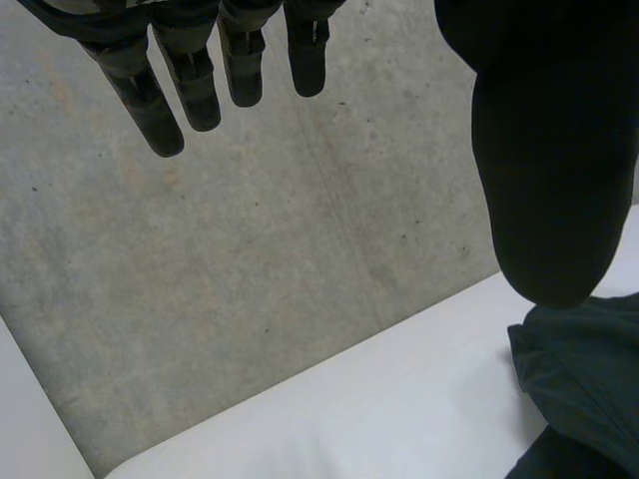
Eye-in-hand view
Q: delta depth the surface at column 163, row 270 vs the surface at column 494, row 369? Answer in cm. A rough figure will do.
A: Around 14 centimetres.
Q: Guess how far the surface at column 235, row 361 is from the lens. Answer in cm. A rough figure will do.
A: Around 70 centimetres.
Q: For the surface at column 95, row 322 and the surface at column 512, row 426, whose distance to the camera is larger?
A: The surface at column 95, row 322.
